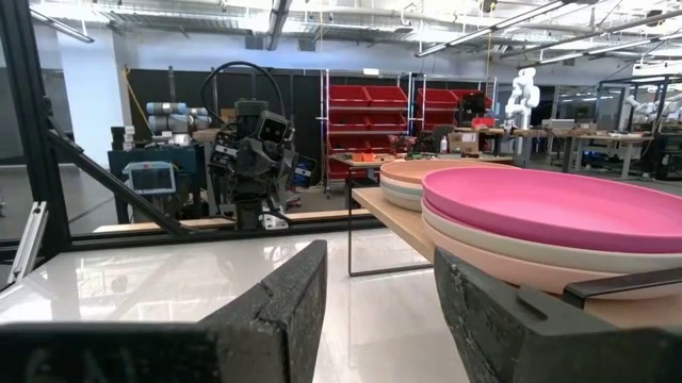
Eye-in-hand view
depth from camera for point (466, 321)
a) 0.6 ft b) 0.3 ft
b) 0.3 ft
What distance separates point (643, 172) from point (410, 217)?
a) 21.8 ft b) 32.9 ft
a) 21.8 ft
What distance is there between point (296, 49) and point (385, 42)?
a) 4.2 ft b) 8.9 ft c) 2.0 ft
a) 4.2 ft
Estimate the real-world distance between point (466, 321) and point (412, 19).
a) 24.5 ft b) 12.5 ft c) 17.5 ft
c) 17.5 ft
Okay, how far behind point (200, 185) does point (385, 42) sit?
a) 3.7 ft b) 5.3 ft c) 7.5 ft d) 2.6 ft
c) 7.5 ft
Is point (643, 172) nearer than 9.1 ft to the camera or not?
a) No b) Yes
a) No
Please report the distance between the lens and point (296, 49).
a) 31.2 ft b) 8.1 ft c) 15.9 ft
c) 15.9 ft
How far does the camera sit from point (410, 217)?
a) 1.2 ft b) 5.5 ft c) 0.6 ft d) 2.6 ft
a) 1.2 ft
